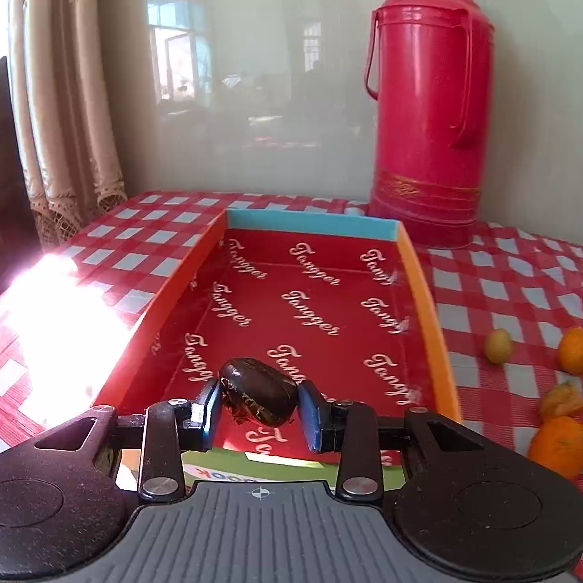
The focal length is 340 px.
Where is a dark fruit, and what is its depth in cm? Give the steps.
Position in the image: (259, 394)
Edges: (254, 421), (261, 362)
Apparent size = √((261 − 254)² + (421 − 362)²) = 59 px
Actual size ≈ 2.4 cm
Depth = focal length × actual size ÷ apparent size = 340 × 2.4 ÷ 59 = 13.8 cm
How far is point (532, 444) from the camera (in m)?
0.140
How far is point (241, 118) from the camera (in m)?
0.487
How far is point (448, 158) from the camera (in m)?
0.301
